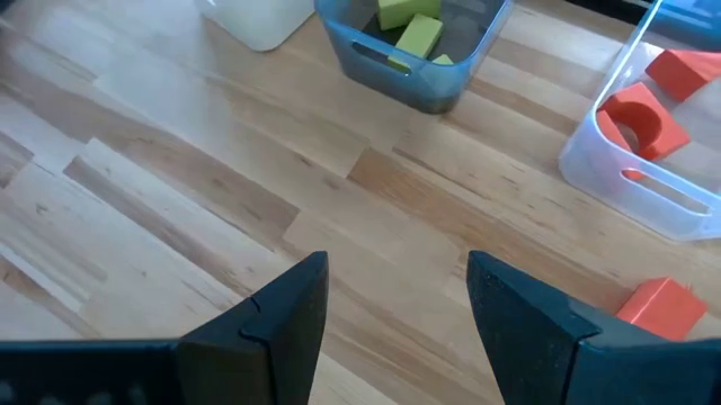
Prompt: If this photo were rotated 180 degrees, which would then sit nearer the bottom edge, the orange-red block at (665, 309) or the green block at (421, 34)?
Response: the green block

Prompt: Which way must the camera pan, left or right, for the orange-red block at (665, 309) to leave the frame without ever passing the middle?
Response: left

Prompt: To keep clear of the orange-red block at (665, 309), should the operator jog the gripper to the right or left, as seen in the camera image?
Response: left

